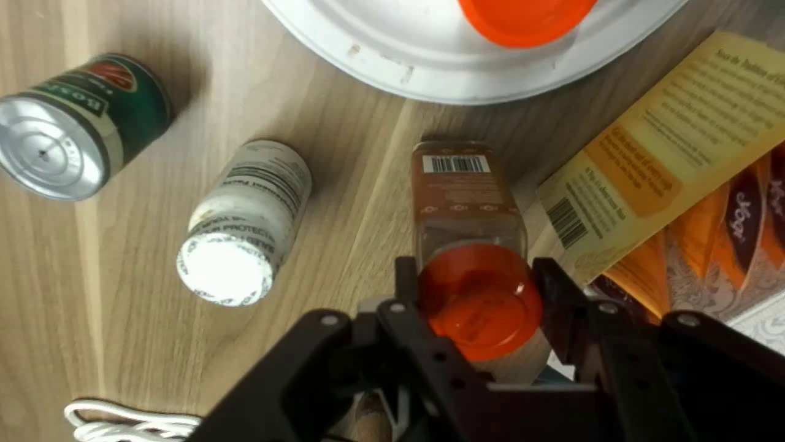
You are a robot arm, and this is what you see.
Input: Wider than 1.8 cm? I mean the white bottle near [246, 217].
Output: yes
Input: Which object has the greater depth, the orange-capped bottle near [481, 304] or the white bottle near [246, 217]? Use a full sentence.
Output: Of the orange-capped bottle near [481, 304] and the white bottle near [246, 217], the one sitting further away is the white bottle.
